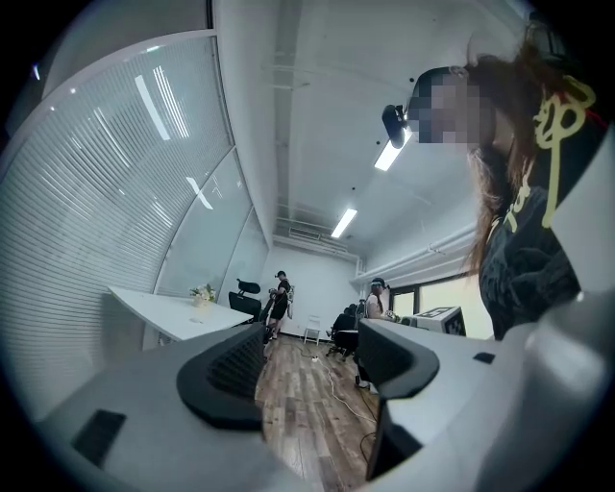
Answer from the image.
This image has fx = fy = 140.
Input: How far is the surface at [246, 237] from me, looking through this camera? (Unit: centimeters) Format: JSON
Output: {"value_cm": 229.3}
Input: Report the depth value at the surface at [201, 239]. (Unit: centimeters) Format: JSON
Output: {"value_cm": 119.3}
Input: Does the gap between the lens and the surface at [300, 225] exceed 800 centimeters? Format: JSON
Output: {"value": false}
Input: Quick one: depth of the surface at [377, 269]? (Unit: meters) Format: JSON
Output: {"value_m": 2.899}
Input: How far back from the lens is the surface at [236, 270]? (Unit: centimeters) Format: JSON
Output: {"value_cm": 214.2}
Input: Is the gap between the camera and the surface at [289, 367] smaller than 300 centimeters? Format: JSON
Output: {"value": true}
